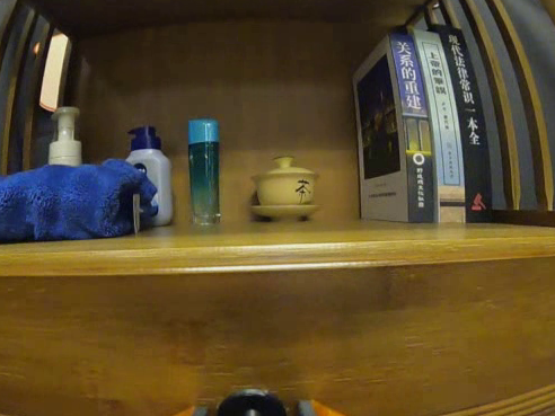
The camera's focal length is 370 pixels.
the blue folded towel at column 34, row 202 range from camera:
215 millimetres
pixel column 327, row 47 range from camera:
546 millimetres
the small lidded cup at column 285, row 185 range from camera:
440 millimetres
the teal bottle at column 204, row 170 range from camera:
445 millimetres
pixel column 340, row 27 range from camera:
550 millimetres
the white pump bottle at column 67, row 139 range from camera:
427 millimetres
